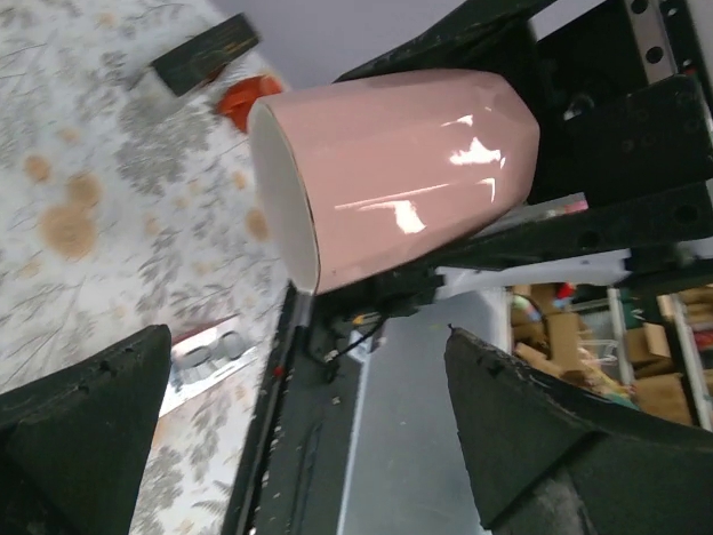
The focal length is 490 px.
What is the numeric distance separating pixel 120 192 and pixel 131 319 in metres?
0.118

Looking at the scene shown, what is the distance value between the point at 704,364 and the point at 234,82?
3.628m

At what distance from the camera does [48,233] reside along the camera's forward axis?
0.369 m

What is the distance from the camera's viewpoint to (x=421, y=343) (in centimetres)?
79.2

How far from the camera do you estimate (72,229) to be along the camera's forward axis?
0.386 m

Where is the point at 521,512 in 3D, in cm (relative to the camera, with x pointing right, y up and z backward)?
(3.1, -4.7, -9.6)

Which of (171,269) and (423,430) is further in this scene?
(423,430)

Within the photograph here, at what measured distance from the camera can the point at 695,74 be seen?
196 millimetres

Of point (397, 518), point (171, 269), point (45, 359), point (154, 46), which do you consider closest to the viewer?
point (45, 359)

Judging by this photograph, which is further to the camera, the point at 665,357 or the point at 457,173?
the point at 665,357

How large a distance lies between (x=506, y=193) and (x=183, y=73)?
1.240ft

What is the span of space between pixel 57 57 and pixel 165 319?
25.3 cm

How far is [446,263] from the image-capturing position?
0.732 feet

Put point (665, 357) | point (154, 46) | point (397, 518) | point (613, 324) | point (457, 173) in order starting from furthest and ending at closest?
point (613, 324)
point (665, 357)
point (397, 518)
point (154, 46)
point (457, 173)

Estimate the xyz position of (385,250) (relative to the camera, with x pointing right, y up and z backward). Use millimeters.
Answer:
(11, 6, -196)

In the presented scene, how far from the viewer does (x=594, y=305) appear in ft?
12.461

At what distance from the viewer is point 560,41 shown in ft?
0.762

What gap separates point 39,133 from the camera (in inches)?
15.14

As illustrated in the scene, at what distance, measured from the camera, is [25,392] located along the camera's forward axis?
8.6 cm

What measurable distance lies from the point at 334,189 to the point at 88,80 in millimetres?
383

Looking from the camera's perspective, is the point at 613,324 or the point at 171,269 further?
the point at 613,324

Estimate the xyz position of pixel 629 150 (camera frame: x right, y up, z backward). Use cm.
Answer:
(11.2, 4.8, -21.3)

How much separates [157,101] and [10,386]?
288 mm
